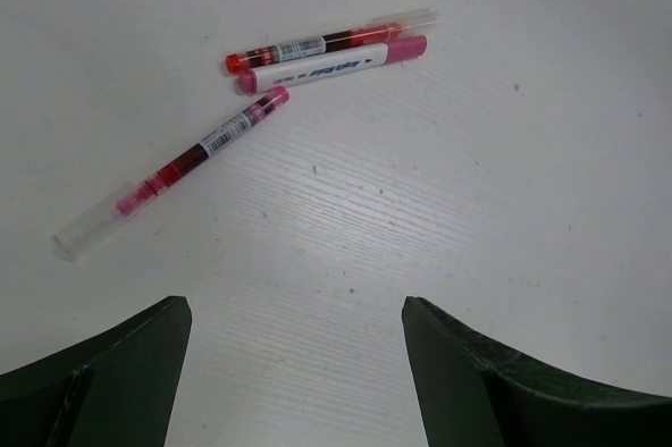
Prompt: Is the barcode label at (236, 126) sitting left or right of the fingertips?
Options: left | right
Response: left

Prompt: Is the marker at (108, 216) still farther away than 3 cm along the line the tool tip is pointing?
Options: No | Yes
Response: Yes

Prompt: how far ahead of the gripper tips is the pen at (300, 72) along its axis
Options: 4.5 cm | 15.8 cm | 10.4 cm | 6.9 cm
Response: 15.8 cm

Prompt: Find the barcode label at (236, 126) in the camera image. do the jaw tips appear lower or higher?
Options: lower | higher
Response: lower

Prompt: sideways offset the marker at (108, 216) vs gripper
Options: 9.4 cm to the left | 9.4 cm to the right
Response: 9.4 cm to the left

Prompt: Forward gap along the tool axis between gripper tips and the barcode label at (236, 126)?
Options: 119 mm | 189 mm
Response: 119 mm

